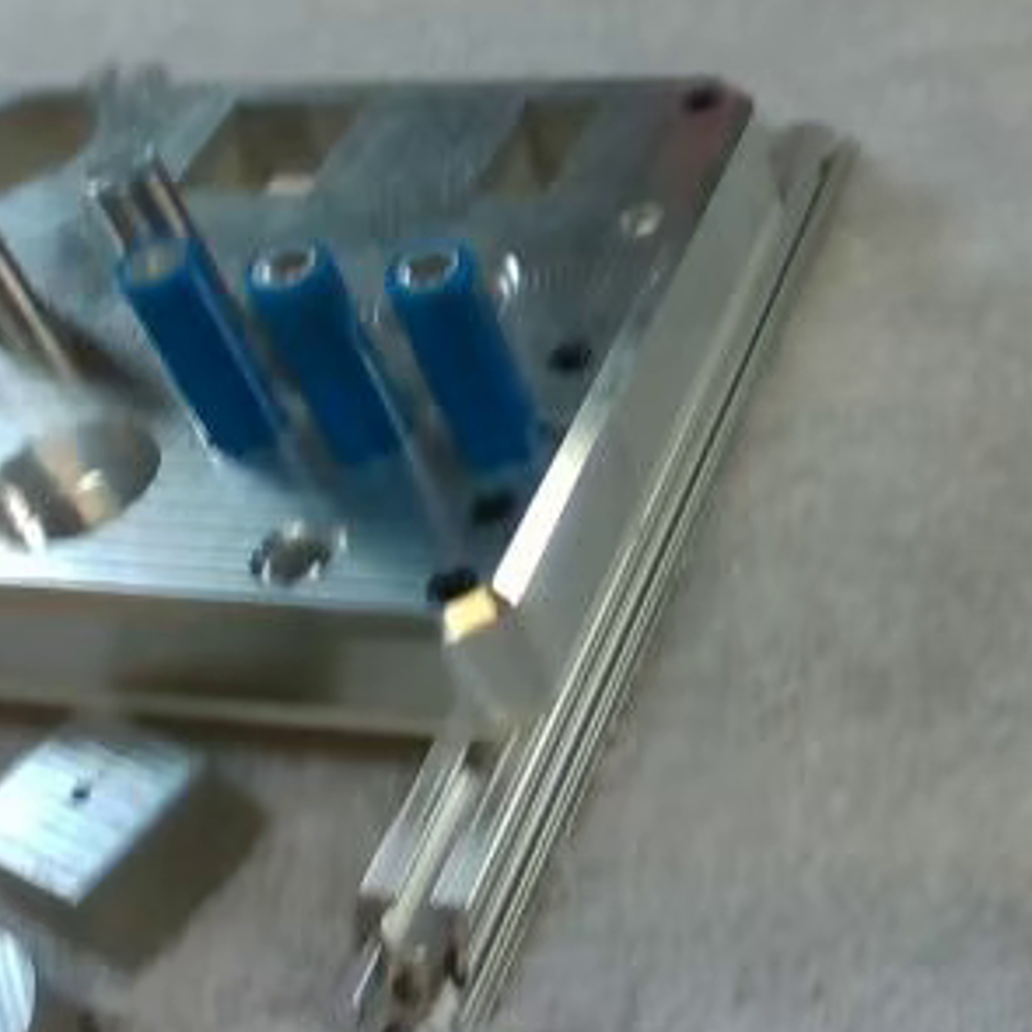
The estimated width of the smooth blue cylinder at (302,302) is 18 mm.
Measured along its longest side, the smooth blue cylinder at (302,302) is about 47 mm.
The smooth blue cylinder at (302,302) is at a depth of 416 mm.
